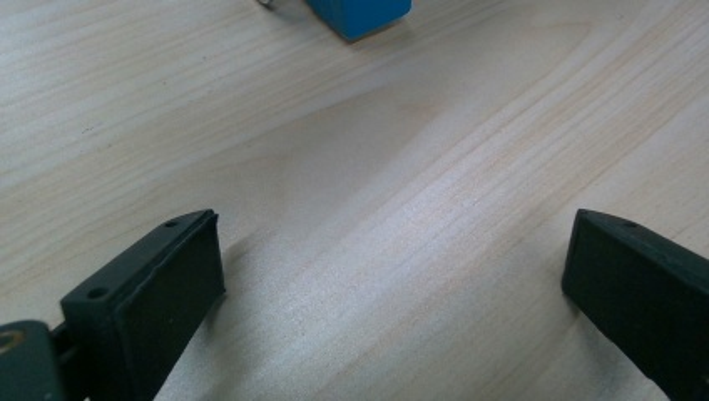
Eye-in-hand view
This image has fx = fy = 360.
- the blue book seen at (360,17) camera depth (centimeters): 13
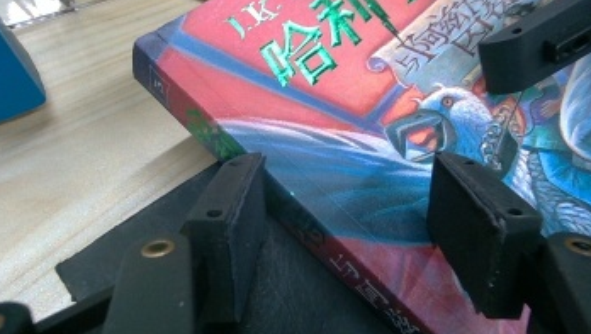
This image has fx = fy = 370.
- the spot at pixel (5,83) camera depth (centimeters): 14
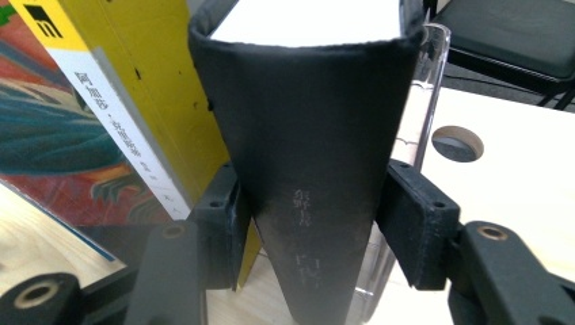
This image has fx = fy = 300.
- the black book seen at (312,168) camera depth (centimeters): 6
